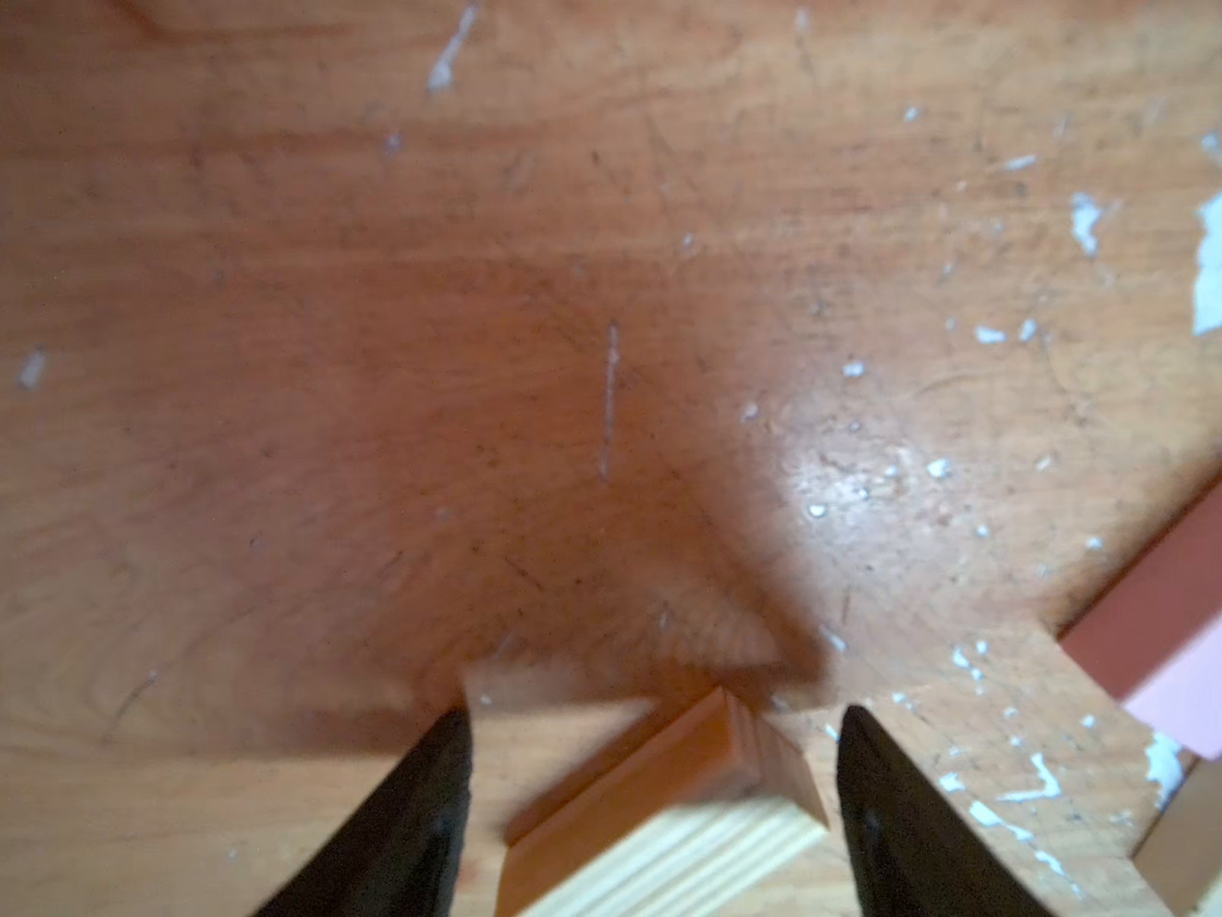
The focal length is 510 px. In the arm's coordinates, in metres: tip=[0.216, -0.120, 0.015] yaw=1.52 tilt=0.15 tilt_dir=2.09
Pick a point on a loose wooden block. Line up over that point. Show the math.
Loose wooden block: at (667, 801)
Going straight down, the gripper lands at: (654, 734)
Error right in the picture ≈ 0.001 m
Error up in the picture ≈ -0.003 m
Picture right, in the arm's axes = (cos(yaw), sin(yaw)) = (cos(1.52), sin(1.52)) = (0.051, 0.999)
Picture up, in the arm's axes = (-sin(yaw), cos(yaw)) = (-0.999, 0.051)
Move = error right × picture right + error up × picture up = 0.001 × (0.051, 0.999) + (-0.003) × (-0.999, 0.051) = (0.003, 0.001) m
New position = tip + move = (0.216, -0.120) + (0.003, 0.001) = (0.219, -0.119) m
Length of the move = √(0.003² + 0.001²) = 0.003 m
Lined up to begin with (within 0.02 m)? 0.003 < 0.02, so yes
